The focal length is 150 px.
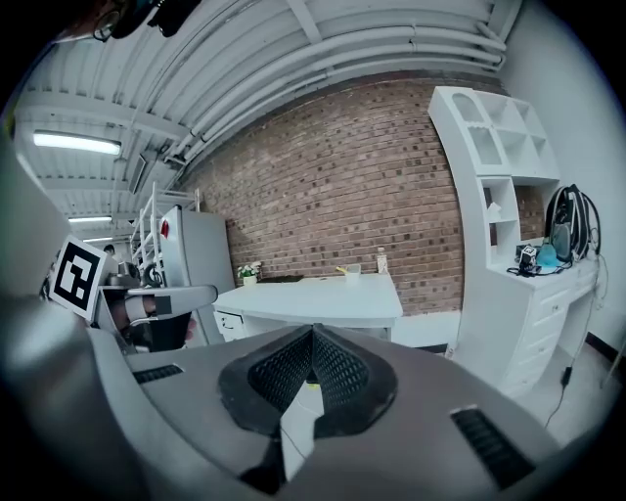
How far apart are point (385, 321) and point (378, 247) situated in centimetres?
65.1

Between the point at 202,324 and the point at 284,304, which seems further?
the point at 202,324

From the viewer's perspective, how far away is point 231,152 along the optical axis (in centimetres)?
143.3

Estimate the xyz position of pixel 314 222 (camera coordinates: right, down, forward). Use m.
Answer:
(0.006, -0.227, 1.157)

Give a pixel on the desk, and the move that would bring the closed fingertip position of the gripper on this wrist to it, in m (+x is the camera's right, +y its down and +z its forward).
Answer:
[323,294], offset (0.059, 0.181, 0.681)

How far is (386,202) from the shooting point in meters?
0.950

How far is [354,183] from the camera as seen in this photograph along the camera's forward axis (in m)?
1.016

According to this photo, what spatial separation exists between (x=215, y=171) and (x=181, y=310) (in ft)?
6.926

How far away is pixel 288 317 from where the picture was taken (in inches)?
23.52

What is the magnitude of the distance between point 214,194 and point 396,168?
1956mm

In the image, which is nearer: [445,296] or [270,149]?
[445,296]

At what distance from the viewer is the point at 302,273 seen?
4.064 ft

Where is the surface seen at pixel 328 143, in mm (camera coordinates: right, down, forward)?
(117, -878, 1045)

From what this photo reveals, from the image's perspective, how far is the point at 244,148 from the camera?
135.8cm

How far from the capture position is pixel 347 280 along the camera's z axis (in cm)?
89.6

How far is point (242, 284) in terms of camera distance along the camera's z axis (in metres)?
1.505

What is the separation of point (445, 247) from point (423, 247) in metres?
0.171

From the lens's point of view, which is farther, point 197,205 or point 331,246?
point 197,205

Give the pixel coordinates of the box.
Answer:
(352, 271)
